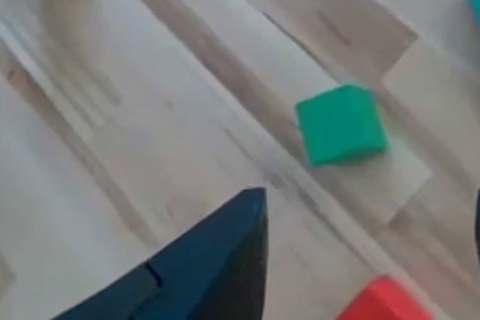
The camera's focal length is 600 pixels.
Query: To grasp the green cube at x=341, y=127, what opening width is needed?
Result: 0.037 metres.
